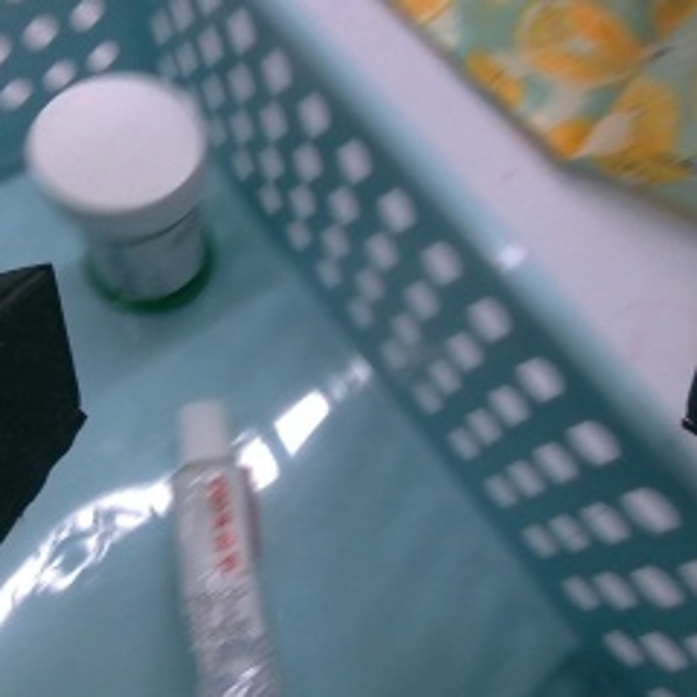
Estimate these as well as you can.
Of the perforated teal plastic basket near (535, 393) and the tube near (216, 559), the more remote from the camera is the tube.
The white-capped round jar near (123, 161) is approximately 0.04 meters in width.
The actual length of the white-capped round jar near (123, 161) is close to 0.06 meters.
